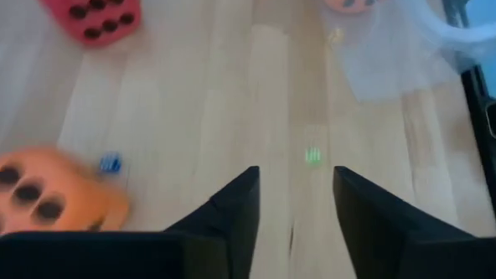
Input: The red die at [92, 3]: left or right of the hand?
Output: left
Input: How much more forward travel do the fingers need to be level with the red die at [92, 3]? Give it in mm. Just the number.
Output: 217
